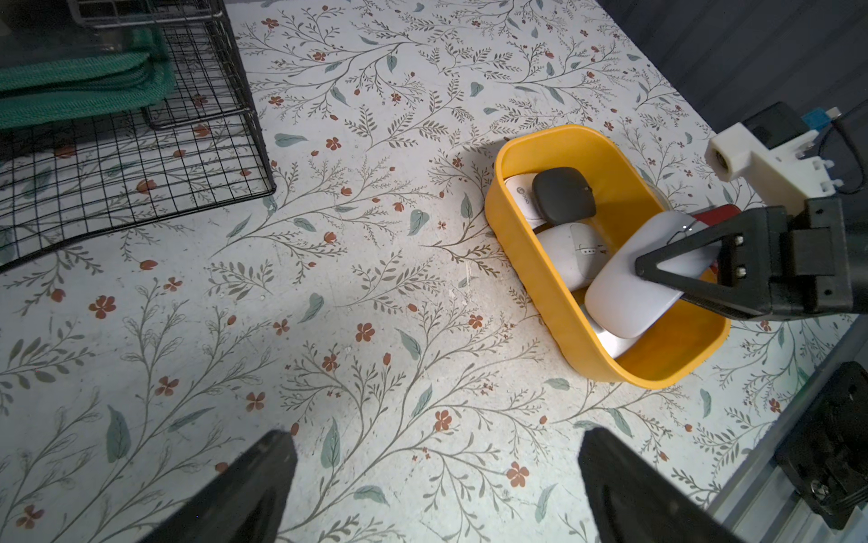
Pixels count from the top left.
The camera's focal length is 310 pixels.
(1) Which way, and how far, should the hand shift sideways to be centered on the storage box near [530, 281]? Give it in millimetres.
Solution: 93 mm to the right.
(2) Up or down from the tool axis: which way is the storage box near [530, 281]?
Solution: Down.
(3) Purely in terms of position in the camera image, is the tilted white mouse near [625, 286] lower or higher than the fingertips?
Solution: Higher.
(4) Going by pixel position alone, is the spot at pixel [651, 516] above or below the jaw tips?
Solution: Below.
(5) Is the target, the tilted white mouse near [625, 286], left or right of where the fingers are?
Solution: Right.
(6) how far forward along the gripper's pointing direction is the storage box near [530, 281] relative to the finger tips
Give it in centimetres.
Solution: 19.7 cm.
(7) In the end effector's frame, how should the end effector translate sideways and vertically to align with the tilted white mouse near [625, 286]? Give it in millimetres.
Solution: 161 mm to the right and 39 mm down.
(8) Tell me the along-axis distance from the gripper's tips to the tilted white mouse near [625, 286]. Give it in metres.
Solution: 0.160 m.
